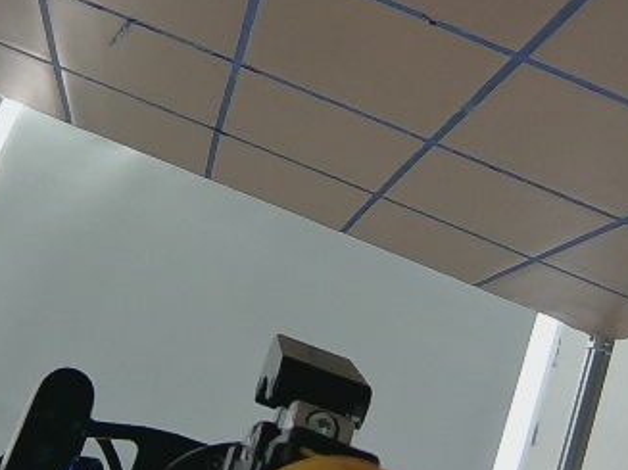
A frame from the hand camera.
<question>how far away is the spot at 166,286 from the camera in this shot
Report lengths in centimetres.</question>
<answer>235.8 centimetres.</answer>
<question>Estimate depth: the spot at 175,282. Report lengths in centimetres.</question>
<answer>Its depth is about 236.2 centimetres.</answer>
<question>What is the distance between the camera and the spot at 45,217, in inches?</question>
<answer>92.8 inches, roughly.</answer>
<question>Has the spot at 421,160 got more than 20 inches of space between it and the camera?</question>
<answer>yes</answer>
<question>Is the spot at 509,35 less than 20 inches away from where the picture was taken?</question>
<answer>no</answer>
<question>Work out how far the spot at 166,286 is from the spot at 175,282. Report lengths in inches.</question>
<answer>Somewhere around 1.1 inches.</answer>
